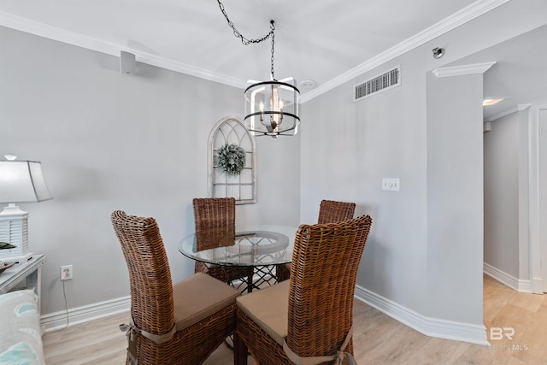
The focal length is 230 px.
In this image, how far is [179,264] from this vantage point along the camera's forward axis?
2.44 metres

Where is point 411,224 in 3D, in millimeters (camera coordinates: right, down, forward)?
(1217, 369, 2018)

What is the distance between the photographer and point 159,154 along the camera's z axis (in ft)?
7.66

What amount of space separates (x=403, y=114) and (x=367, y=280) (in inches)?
66.4

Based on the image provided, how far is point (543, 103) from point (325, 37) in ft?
8.61

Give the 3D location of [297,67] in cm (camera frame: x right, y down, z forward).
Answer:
(25, -124, 245)

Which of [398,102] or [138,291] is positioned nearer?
[138,291]

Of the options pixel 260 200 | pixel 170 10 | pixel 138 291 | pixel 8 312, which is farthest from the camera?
pixel 260 200

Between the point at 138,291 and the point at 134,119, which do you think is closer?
the point at 138,291

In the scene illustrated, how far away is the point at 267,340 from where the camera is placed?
1161 millimetres

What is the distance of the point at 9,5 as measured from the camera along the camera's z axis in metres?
1.66

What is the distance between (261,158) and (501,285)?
3273 mm

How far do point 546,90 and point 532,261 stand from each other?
1835mm

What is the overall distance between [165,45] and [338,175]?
2228mm

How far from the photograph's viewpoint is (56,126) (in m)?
1.91

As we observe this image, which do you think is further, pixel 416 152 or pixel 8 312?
pixel 416 152

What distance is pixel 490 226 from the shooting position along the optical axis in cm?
305

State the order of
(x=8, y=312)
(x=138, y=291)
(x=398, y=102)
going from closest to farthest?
(x=8, y=312)
(x=138, y=291)
(x=398, y=102)

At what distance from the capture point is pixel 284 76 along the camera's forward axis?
266cm

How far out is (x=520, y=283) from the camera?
2.59 meters

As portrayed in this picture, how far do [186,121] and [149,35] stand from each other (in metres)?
0.80

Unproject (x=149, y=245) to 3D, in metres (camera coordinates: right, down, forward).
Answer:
(-0.56, 0.29, 1.03)

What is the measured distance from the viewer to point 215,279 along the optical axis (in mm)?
1629
